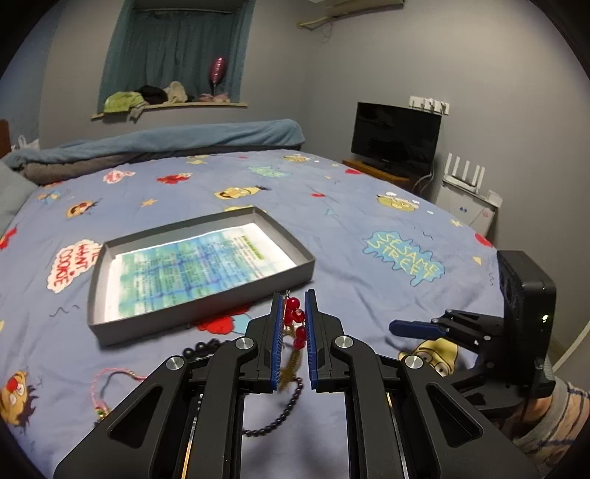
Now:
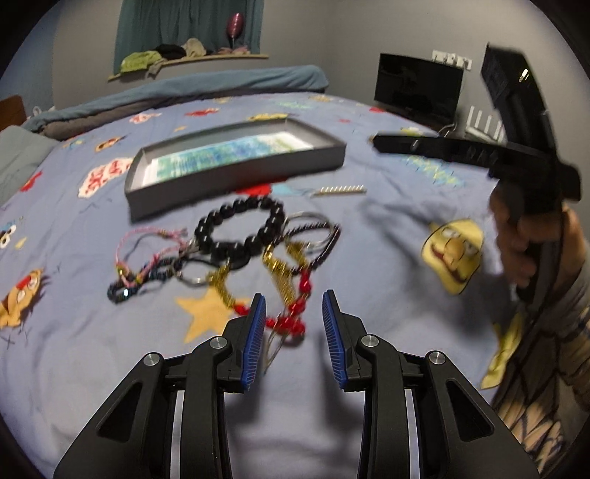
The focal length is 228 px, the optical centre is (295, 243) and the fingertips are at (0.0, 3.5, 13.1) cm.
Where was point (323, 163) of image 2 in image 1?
[290, 282]
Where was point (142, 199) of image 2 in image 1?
[105, 331]
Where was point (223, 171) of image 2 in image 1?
[182, 310]
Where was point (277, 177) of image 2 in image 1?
[241, 304]
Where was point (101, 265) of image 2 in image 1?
[79, 395]
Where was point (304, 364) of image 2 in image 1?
out of view
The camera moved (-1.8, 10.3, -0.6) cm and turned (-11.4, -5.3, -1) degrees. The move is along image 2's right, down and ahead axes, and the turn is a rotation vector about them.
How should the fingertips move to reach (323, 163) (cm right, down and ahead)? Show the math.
Match in image 1: (290, 282)
Lens distortion: too large to triangulate
Depth ≈ 29.6 cm
Right of the camera ≈ 3.9 cm
Down from the camera ≈ -11.1 cm
From the fingertips = (right, down, depth) - fingertips = (3.9, -11.1, 29.6) - (0.0, 3.5, 13.1) = (3.9, -14.6, 16.5) cm
Between the fingers? no
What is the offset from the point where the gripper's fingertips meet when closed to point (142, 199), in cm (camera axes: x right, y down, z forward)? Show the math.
Match in image 1: (105, 331)
Lens distortion: too large to triangulate
Depth ≈ 20.2 cm
Right of the camera ≈ -16.6 cm
Down from the camera ≈ -4.8 cm
From the fingertips = (right, down, depth) - fingertips = (-16.6, -4.8, 20.2) - (0.0, 3.5, 13.1) = (-16.6, -8.3, 7.1) cm
Between the fingers? no
